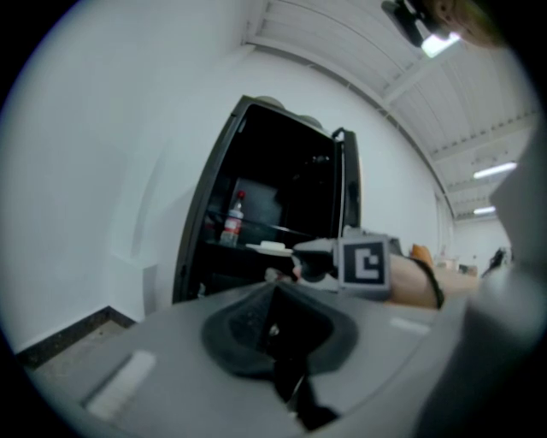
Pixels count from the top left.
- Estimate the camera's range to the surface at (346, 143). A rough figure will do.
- That's 0.35 meters.
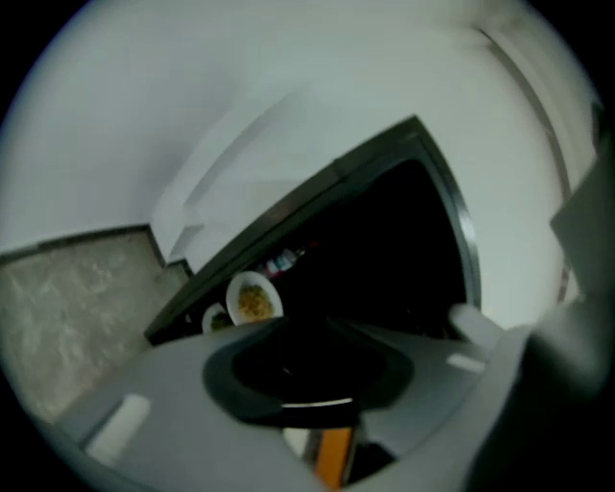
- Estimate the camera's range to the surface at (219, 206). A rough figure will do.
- That's 0.56 meters.
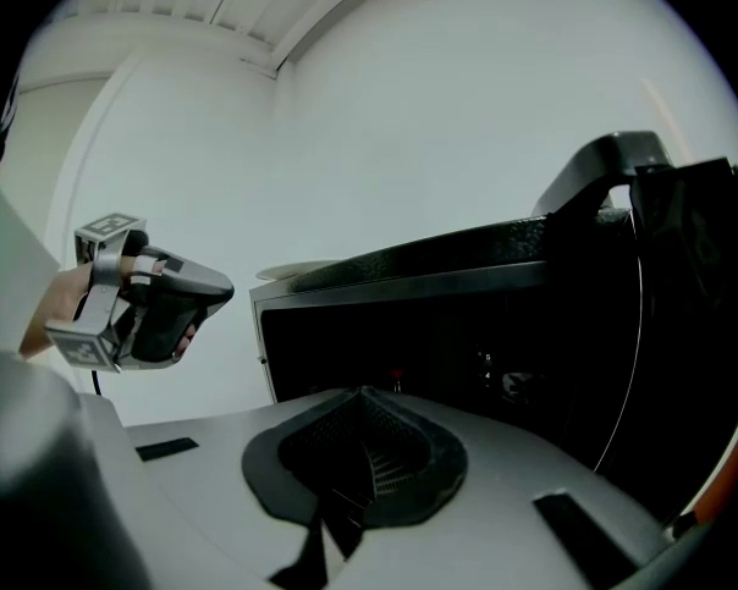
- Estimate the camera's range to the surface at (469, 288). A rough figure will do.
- That's 0.09 meters.
